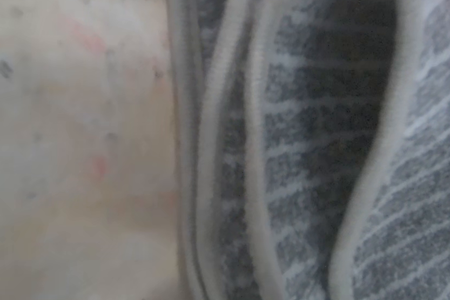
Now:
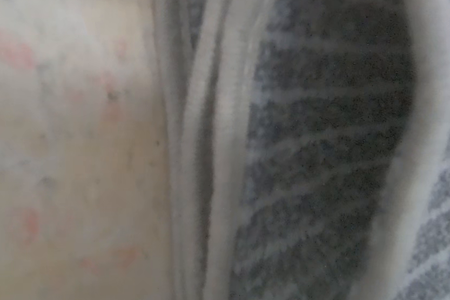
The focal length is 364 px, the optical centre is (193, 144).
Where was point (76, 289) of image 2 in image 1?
[131, 219]
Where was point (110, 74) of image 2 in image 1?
[156, 57]
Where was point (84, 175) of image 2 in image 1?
[137, 133]
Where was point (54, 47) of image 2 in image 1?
[116, 37]
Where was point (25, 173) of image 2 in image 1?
[96, 128]
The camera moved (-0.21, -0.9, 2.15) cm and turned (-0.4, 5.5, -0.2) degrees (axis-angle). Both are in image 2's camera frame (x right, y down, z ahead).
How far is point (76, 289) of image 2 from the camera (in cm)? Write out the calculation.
Match in image 1: (131, 219)
Lens distortion: small, but non-square pixels can throw off triangulation
Depth ~ 7.1 cm
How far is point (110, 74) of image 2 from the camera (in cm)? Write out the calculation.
Match in image 1: (156, 57)
Lens distortion: small, but non-square pixels can throw off triangulation
Depth ~ 7.3 cm
